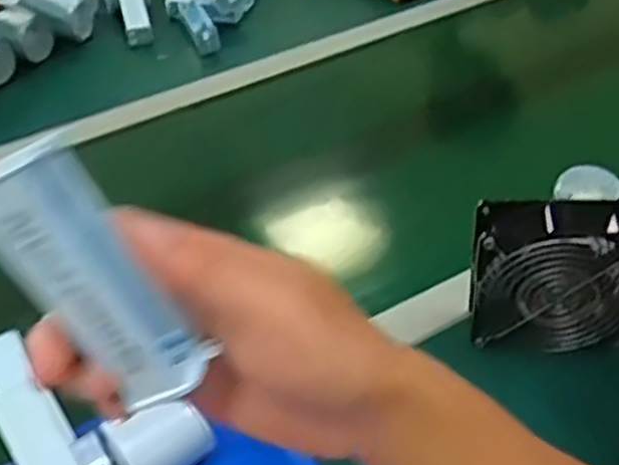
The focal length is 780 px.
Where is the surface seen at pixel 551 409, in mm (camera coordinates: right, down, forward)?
(192, 140, 612)

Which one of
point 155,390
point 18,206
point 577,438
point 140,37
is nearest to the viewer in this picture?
point 18,206

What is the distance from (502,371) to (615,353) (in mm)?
86

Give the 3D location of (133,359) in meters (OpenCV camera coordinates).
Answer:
(-0.063, 0.046, 0.286)

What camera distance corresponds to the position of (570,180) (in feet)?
2.15

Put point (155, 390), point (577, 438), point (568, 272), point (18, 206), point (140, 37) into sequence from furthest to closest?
1. point (140, 37)
2. point (577, 438)
3. point (568, 272)
4. point (155, 390)
5. point (18, 206)

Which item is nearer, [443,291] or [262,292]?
[262,292]

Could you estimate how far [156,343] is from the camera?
0.28 meters

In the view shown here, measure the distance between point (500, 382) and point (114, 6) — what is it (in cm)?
76.9

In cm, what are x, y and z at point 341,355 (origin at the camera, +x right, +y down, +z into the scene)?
(1.1, 4.3, 27.2)

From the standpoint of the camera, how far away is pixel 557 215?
0.54 meters

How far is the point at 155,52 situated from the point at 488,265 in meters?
0.66

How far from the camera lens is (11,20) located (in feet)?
3.32

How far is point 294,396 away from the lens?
0.28m

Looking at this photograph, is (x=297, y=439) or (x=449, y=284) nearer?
(x=297, y=439)

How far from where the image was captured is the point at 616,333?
1.890ft

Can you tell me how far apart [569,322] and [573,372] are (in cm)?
5.0

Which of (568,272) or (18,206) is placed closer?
(18,206)

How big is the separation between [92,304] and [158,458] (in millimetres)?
268

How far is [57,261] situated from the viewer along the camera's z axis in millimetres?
268

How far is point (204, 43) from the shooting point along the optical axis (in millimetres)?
1021

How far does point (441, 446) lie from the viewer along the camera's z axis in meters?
0.30

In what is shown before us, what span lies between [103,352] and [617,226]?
0.38 metres
